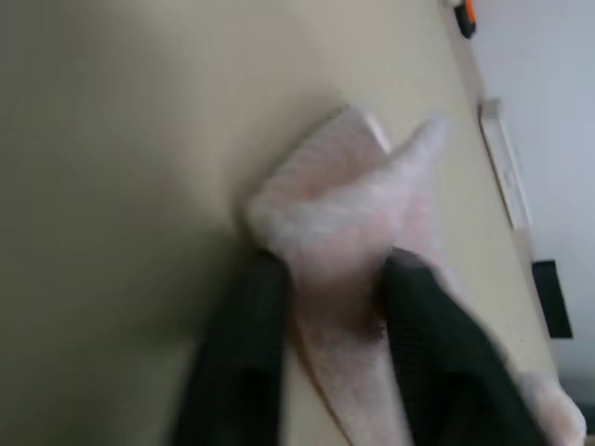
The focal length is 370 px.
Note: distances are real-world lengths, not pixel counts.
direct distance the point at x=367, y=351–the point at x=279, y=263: 1.4 inches
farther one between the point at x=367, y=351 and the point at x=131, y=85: the point at x=367, y=351
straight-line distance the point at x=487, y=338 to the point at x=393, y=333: 0.7 inches
